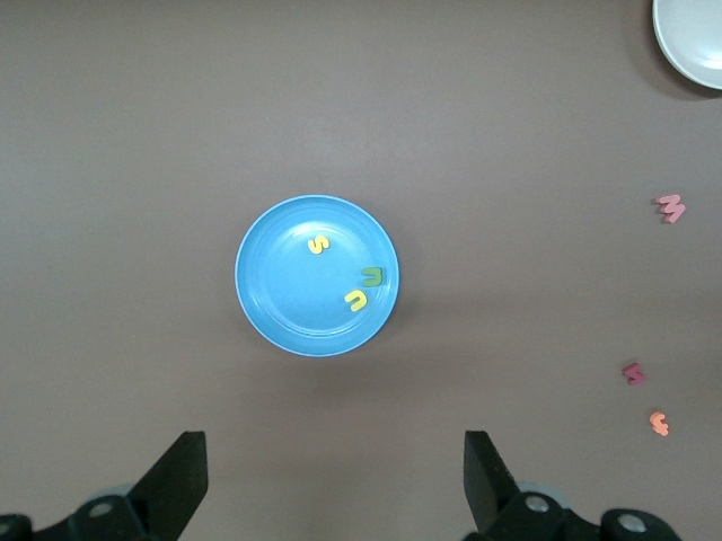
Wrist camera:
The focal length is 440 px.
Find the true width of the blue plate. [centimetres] 19.6 centimeters
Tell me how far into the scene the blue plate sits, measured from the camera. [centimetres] 54.2 centimeters
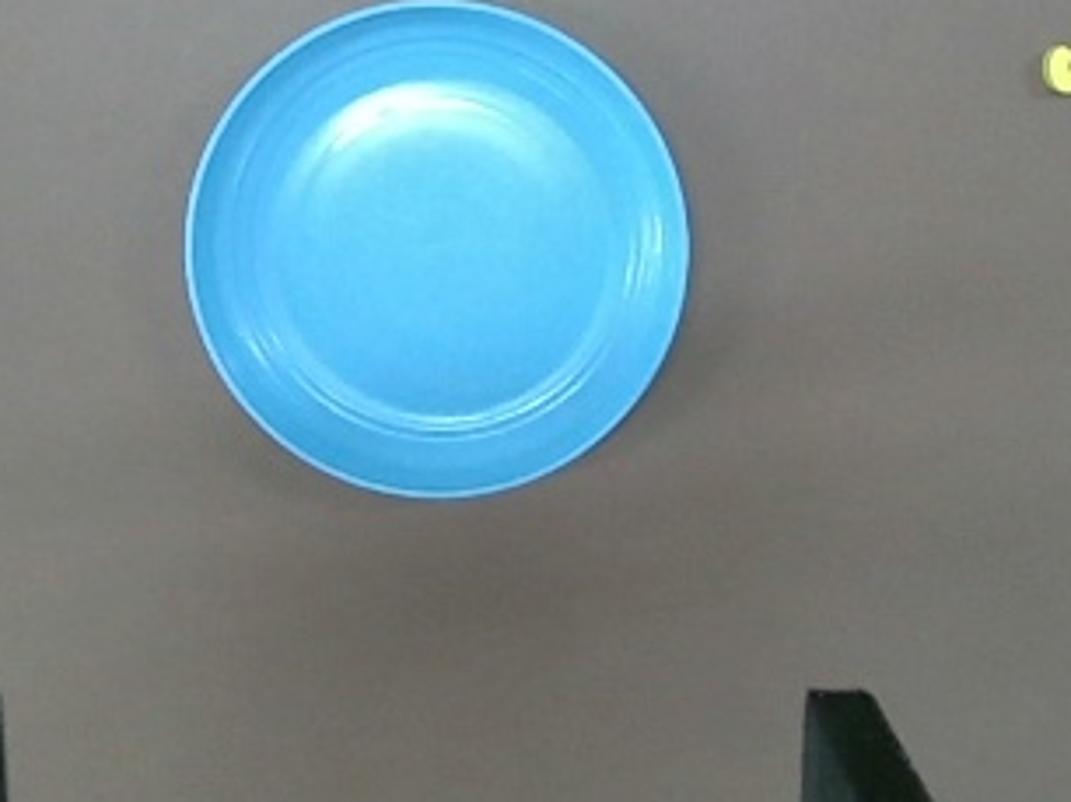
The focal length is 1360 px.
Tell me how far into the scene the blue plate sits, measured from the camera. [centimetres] 54.9 centimeters
